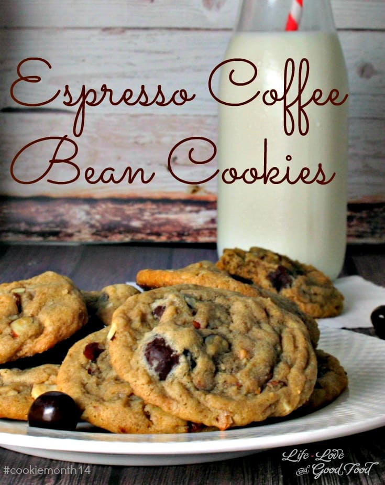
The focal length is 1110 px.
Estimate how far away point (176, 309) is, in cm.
36.3
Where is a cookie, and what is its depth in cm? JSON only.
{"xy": [213, 354], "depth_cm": 35.0}
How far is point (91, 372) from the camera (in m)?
0.359
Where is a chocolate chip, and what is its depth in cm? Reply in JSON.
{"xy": [161, 357], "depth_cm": 34.4}
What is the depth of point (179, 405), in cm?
33.6
